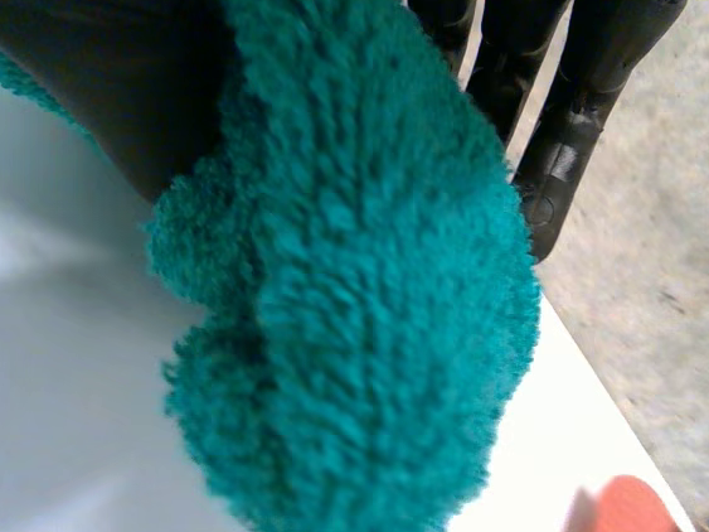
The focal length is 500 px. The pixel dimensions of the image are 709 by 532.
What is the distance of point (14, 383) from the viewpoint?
0.12 m

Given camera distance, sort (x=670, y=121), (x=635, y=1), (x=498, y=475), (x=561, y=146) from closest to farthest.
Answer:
1. (x=635, y=1)
2. (x=561, y=146)
3. (x=498, y=475)
4. (x=670, y=121)

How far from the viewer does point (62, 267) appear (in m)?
0.14

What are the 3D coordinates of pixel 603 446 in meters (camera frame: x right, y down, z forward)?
(0.215, 0.156, 0.424)

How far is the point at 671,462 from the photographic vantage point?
525 millimetres

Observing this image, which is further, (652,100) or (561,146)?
(652,100)

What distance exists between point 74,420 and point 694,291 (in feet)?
1.82

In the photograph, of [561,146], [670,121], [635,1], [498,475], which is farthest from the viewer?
[670,121]

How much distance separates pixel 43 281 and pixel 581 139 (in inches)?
5.70

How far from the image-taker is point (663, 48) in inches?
18.69

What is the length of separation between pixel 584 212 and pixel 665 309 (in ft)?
0.42

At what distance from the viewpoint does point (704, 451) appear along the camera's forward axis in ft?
1.67

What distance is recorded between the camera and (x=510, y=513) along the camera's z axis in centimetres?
24.7

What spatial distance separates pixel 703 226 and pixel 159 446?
0.54 metres

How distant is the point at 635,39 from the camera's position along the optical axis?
3.97 inches

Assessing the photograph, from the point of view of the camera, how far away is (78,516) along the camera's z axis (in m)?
0.12

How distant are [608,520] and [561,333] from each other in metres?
0.29

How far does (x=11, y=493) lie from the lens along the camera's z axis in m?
0.11

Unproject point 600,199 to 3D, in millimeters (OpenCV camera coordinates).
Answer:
(265, -71, 523)

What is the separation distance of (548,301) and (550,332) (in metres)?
0.07

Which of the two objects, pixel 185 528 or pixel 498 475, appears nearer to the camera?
pixel 185 528

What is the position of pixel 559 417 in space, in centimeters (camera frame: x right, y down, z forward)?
(15.6, 11.5, 37.5)

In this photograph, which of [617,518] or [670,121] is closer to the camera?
[617,518]
